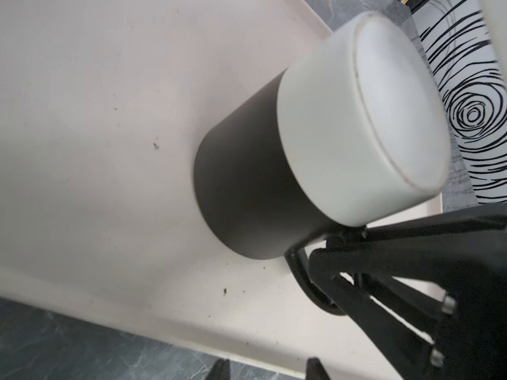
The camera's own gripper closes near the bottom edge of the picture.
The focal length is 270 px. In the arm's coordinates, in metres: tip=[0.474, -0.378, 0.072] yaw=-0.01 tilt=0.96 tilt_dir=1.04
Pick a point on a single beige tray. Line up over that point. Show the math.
Single beige tray: at (48, 112)
Going straight down, the gripper lands at: (198, 353)
Offset right in the picture ≈ -0.080 m
Offset up in the picture ≈ 0.098 m
Picture right, in the arm's axes = (cos(yaw), sin(yaw)) = (cos(-0.01), sin(-0.01)) = (1.000, -0.010)
Picture up, in the arm's axes = (-sin(yaw), cos(yaw)) = (0.010, 1.000)
Move = offset right × picture right + offset up × picture up = -0.080 × (1.000, -0.010) + 0.098 × (0.010, 1.000) = (-0.079, 0.099) m
Goal = tip + move = (0.474, -0.378) + (-0.079, 0.099) = (0.395, -0.279) m
Length of the move = √((-0.079)² + 0.099²) = 0.127 m
Lined up already (within 0.02 m)? 0.127 ≥ 0.02, so no
